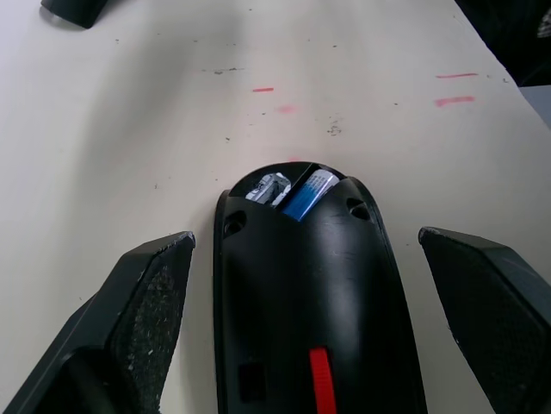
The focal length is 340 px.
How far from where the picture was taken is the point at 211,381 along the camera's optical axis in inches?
4.43

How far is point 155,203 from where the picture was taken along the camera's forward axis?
0.151 m

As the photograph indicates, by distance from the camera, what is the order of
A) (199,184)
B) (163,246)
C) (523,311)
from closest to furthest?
(523,311)
(163,246)
(199,184)

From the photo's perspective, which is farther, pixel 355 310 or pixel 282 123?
pixel 282 123

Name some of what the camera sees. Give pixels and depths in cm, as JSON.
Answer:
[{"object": "blue battery", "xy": [306, 192], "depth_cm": 12.4}]

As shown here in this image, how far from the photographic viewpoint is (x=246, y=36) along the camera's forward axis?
219 millimetres

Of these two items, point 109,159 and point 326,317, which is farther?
point 109,159

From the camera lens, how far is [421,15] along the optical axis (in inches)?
8.79

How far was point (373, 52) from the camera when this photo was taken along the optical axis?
203 millimetres

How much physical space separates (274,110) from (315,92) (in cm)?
2.6

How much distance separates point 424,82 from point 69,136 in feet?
0.640

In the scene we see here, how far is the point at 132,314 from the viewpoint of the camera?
61 mm

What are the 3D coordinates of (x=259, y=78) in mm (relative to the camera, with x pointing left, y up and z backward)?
(9, 73, -195)

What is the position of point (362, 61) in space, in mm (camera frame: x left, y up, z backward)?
(-52, 84, -199)

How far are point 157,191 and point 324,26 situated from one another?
15.5 centimetres

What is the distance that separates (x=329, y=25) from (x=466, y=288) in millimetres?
197

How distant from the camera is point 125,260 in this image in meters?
0.072

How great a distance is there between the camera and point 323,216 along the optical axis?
0.384 ft
